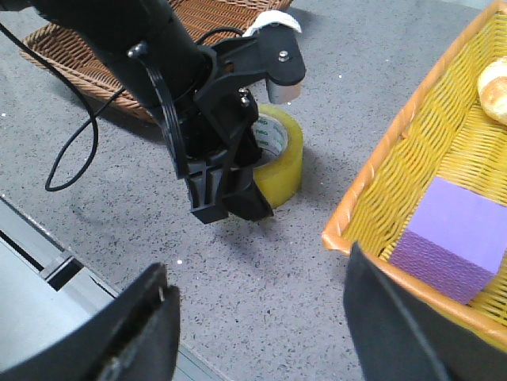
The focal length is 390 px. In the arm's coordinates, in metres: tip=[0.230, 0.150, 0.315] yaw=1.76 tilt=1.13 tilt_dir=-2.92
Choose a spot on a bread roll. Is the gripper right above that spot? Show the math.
Bread roll: at (492, 83)
Where the gripper would land: below the image
Gap right in the image: about 0.235 m
Gap up in the image: about 0.294 m
Image right, in the arm's axes = (cos(yaw), sin(yaw)) = (cos(1.76), sin(1.76)) = (-0.188, 0.982)
Image up, in the arm's axes = (-sin(yaw), cos(yaw)) = (-0.982, -0.188)
Move = gap right * image right + gap up * image up = 0.235 * (-0.188, 0.982) + 0.294 * (-0.982, -0.188) = (-0.333, 0.175) m
New position = tip + move = (0.230, 0.150) + (-0.333, 0.175) = (-0.103, 0.325) m
Length of the move = sqrt((-0.333)^2 + 0.175^2) = 0.376 m
Lined up (within 0.02 m)? 0.376 >= 0.02, so no
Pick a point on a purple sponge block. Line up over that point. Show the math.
Purple sponge block: at (451, 246)
Where the gripper would land: below the image
Gap right in the image: about 0.120 m
Gap up in the image: about 0.091 m
Image right, in the arm's axes = (cos(yaw), sin(yaw)) = (cos(1.76), sin(1.76)) = (-0.188, 0.982)
Image up, in the arm's axes = (-sin(yaw), cos(yaw)) = (-0.982, -0.188)
Move = gap right * image right + gap up * image up = 0.120 * (-0.188, 0.982) + 0.091 * (-0.982, -0.188) = (-0.112, 0.101) m
New position = tip + move = (0.230, 0.150) + (-0.112, 0.101) = (0.118, 0.251) m
Length of the move = sqrt((-0.112)^2 + 0.101^2) = 0.151 m
Lined up already (within 0.02 m)? 0.151 >= 0.02, so no
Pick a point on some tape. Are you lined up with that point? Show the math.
Tape: at (279, 135)
Where the gripper would land: below the image
Gap right in the image: about 0.014 m
Gap up in the image: about 0.252 m
Image right, in the arm's axes = (cos(yaw), sin(yaw)) = (cos(1.76), sin(1.76)) = (-0.188, 0.982)
Image up, in the arm's axes = (-sin(yaw), cos(yaw)) = (-0.982, -0.188)
Move = gap right * image right + gap up * image up = 0.014 * (-0.188, 0.982) + 0.252 * (-0.982, -0.188) = (-0.250, -0.034) m
New position = tip + move = (0.230, 0.150) + (-0.250, -0.034) = (-0.020, 0.116) m
Length of the move = sqrt((-0.250)^2 + (-0.034)^2) = 0.252 m
Lined up (within 0.02 m)? 0.252 >= 0.02, so no
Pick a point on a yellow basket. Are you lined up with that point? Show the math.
Yellow basket: at (440, 135)
Where the gripper would land: below the image
Gap right in the image: about 0.176 m
Gap up in the image: about 0.251 m
Image right, in the arm's axes = (cos(yaw), sin(yaw)) = (cos(1.76), sin(1.76)) = (-0.188, 0.982)
Image up, in the arm's axes = (-sin(yaw), cos(yaw)) = (-0.982, -0.188)
Move = gap right * image right + gap up * image up = 0.176 * (-0.188, 0.982) + 0.251 * (-0.982, -0.188) = (-0.280, 0.126) m
New position = tip + move = (0.230, 0.150) + (-0.280, 0.126) = (-0.050, 0.276) m
Length of the move = sqrt((-0.280)^2 + 0.126^2) = 0.307 m
Lined up (within 0.02 m)? 0.307 >= 0.02, so no
